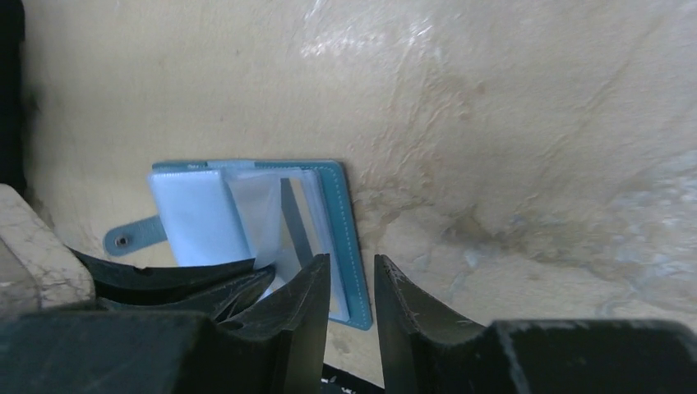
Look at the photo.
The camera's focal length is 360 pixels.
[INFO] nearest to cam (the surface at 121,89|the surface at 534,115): surface at 534,115
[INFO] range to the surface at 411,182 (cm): 16.2
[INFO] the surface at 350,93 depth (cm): 16.0
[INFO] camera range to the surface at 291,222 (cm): 20.5
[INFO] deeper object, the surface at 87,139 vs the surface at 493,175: surface at 87,139
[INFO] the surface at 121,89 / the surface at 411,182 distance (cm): 22.1
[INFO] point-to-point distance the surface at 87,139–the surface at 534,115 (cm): 34.3
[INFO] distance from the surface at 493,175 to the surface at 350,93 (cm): 7.1
